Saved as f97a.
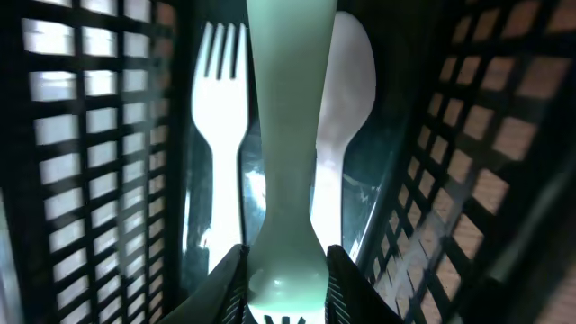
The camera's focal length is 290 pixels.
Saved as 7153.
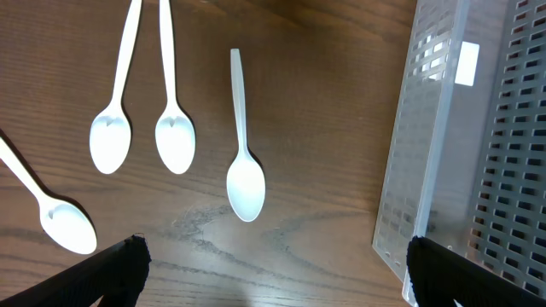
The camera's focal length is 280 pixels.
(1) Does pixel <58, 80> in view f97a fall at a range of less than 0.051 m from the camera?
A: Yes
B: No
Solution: B
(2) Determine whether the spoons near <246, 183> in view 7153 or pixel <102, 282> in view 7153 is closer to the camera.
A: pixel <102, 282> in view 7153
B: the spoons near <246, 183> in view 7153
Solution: A
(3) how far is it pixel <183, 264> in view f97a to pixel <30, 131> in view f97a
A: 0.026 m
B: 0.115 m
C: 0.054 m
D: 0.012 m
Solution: B
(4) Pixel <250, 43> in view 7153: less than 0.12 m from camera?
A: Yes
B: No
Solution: B
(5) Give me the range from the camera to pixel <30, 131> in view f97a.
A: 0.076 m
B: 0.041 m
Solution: A
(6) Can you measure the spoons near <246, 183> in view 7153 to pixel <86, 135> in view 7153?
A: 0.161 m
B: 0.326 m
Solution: A
